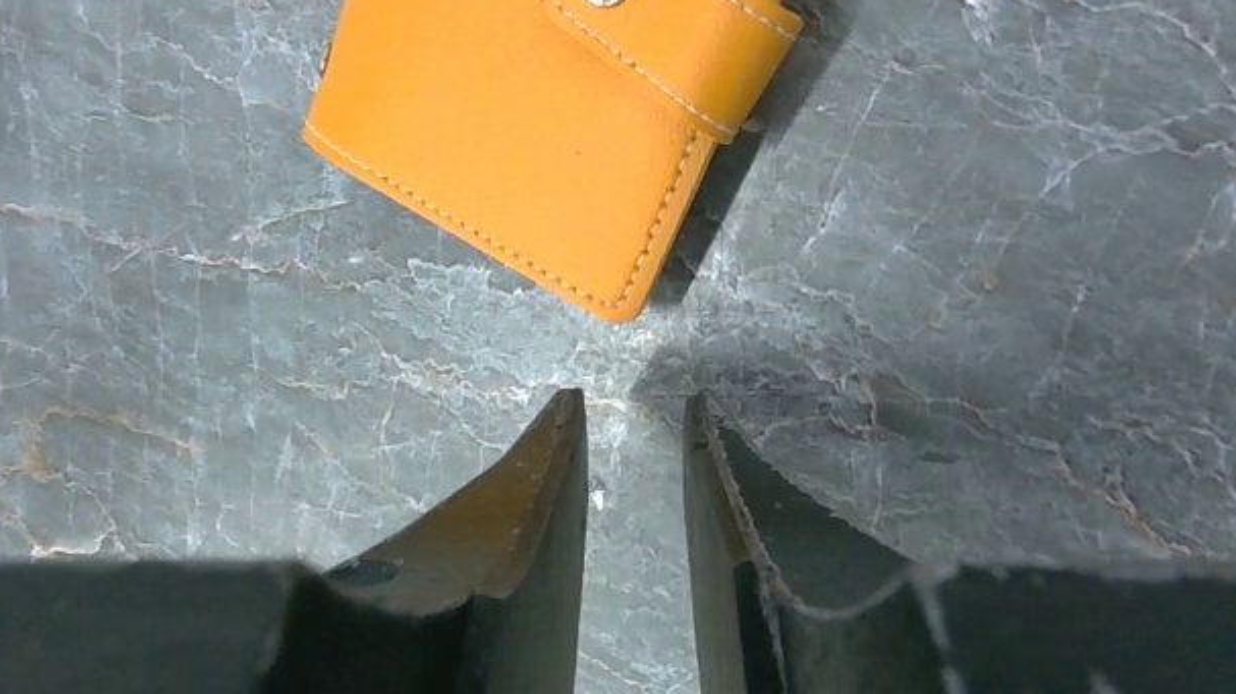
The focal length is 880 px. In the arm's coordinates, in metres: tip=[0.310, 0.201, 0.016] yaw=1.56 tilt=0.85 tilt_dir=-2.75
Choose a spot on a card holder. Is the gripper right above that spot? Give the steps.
Card holder: at (567, 29)
Spot straight below the gripper: (661, 390)
Offset right in the picture: about -0.009 m
Offset up in the picture: about 0.062 m
Picture right, in the arm's axes = (cos(yaw), sin(yaw)) = (cos(1.56), sin(1.56)) = (0.011, 1.000)
Picture up, in the arm's axes = (-sin(yaw), cos(yaw)) = (-1.000, 0.011)
Move = offset right * picture right + offset up * picture up = -0.009 * (0.011, 1.000) + 0.062 * (-1.000, 0.011) = (-0.062, -0.008) m
New position = tip + move = (0.310, 0.201) + (-0.062, -0.008) = (0.248, 0.193) m
Distance to move = sqrt((-0.062)^2 + (-0.008)^2) = 0.063 m
Lined up (within 0.02 m)? 0.063 >= 0.02, so no
